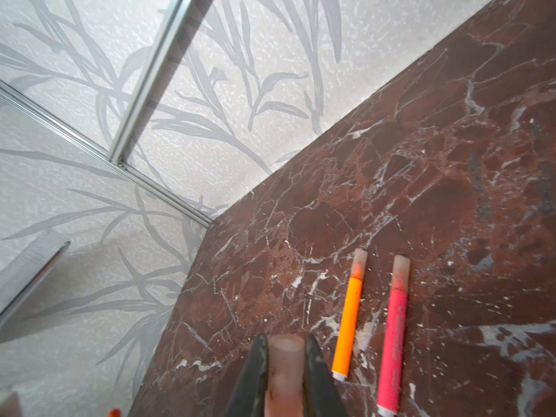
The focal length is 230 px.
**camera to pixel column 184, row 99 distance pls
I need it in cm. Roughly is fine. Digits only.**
64

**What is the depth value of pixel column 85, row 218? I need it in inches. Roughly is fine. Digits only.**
29

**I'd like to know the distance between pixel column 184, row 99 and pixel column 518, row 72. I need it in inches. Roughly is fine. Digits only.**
26

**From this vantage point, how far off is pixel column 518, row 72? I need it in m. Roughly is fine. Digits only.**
0.27

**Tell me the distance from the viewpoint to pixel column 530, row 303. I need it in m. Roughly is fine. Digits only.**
0.17

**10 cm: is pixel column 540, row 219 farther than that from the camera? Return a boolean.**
True

